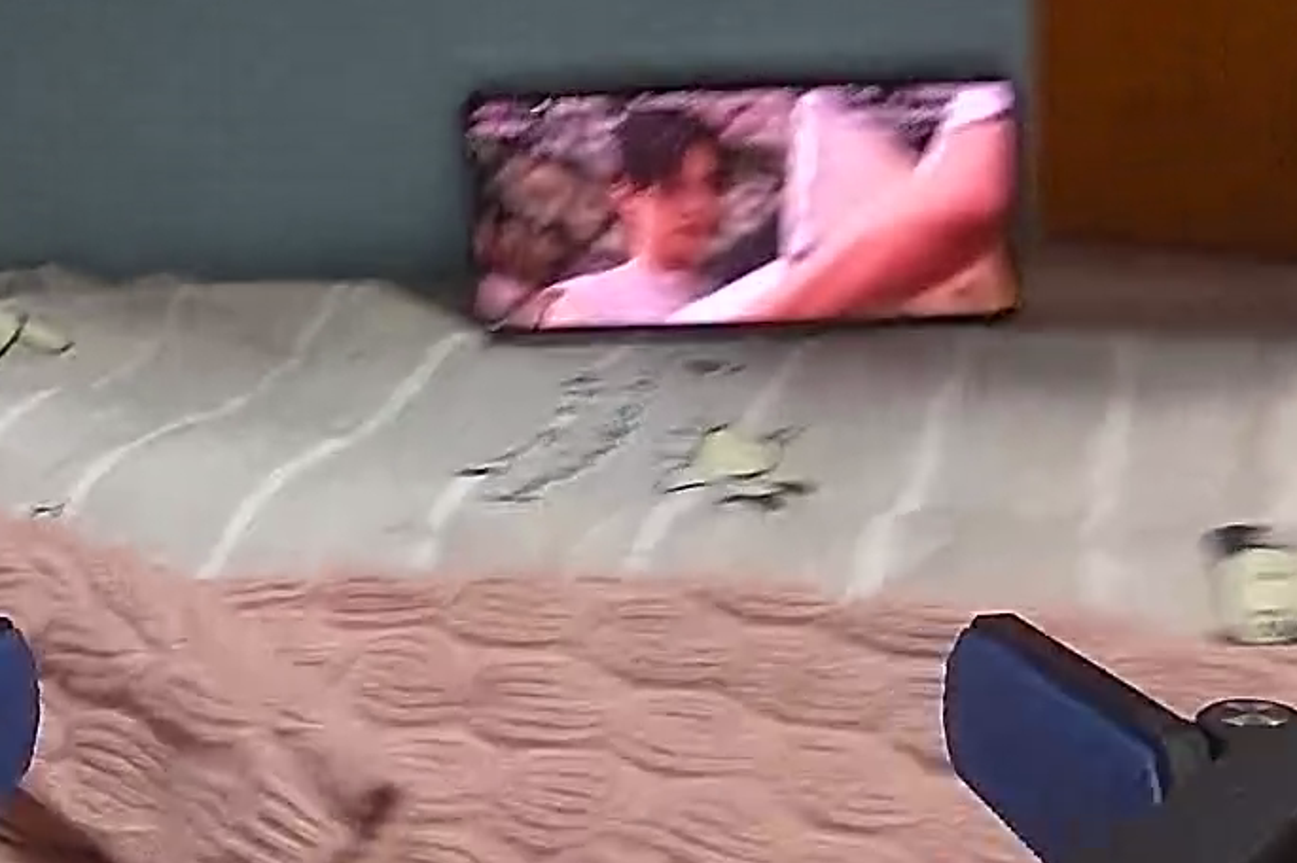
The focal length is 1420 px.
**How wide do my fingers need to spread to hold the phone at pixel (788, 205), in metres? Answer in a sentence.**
The phone at pixel (788, 205) is roughly 0.068 m across.

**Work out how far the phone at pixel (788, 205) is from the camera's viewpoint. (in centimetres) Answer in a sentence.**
From where the picture was taken, the phone at pixel (788, 205) is about 39.3 cm away.

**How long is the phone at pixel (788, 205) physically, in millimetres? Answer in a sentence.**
The length of the phone at pixel (788, 205) is about 159 mm.

